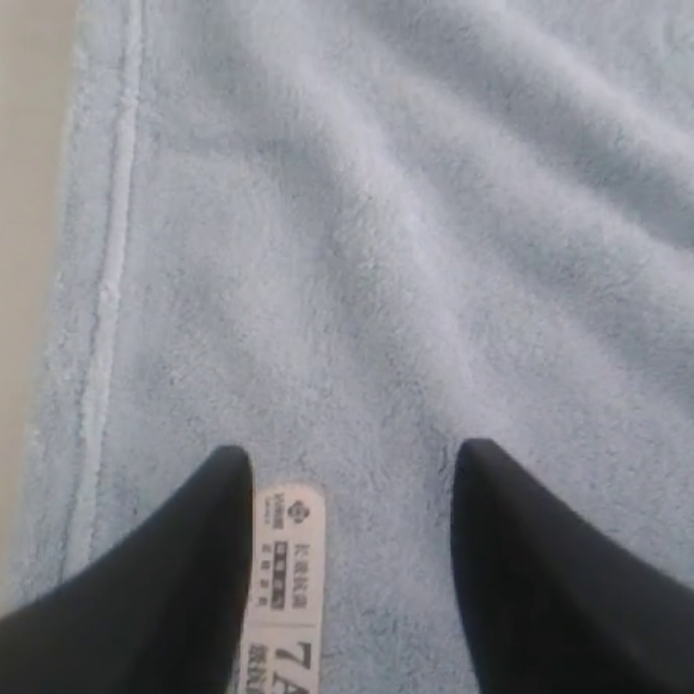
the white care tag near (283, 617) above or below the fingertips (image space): Below.
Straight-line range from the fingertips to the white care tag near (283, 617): 103 millimeters.
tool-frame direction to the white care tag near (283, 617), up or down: Down.
